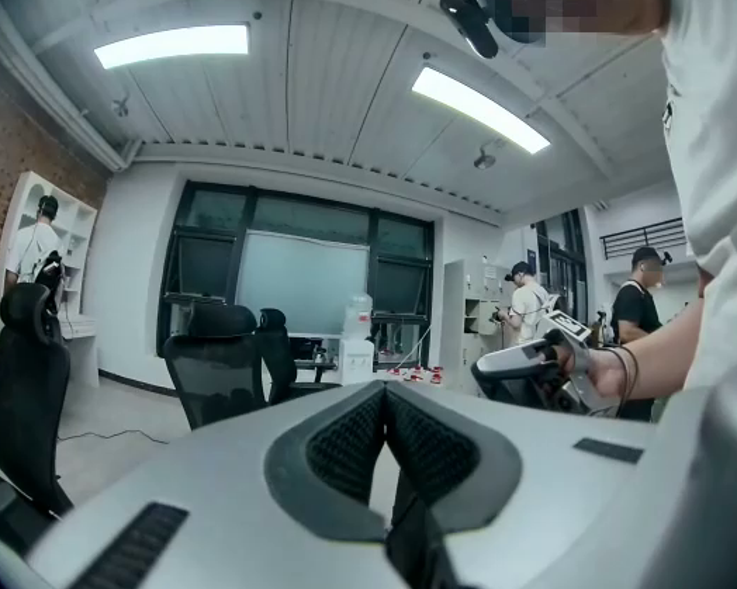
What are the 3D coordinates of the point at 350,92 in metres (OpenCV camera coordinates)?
(-0.160, -1.656, 1.311)

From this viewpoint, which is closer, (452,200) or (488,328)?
(488,328)

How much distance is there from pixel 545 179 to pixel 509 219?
41.70 inches

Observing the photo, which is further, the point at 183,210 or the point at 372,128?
the point at 183,210

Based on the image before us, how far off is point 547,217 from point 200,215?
484.1 cm

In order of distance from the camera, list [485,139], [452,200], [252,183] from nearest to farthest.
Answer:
[485,139] → [252,183] → [452,200]

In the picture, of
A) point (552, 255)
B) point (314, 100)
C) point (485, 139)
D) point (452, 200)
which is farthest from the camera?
point (552, 255)

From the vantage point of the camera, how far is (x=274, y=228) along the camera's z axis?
263.9 cm

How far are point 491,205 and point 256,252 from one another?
3.558 m

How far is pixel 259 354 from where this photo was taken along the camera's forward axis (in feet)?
3.687

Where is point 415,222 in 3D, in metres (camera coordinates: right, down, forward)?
(0.729, -1.109, 3.126)

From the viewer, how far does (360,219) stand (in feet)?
9.687

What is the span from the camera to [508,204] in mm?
2817

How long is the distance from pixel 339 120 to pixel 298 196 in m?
1.233

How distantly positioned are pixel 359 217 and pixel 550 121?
8.339 ft

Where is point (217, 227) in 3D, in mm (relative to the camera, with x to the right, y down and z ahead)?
(-2012, -861, 2407)

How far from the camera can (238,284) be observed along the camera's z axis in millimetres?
2390

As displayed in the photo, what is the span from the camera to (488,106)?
3.175 ft

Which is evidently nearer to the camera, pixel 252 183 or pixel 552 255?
pixel 252 183

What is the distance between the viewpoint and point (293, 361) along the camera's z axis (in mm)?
1872

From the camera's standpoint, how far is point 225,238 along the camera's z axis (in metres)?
2.297

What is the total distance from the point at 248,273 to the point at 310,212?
115.0cm

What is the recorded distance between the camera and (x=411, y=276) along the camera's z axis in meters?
3.094
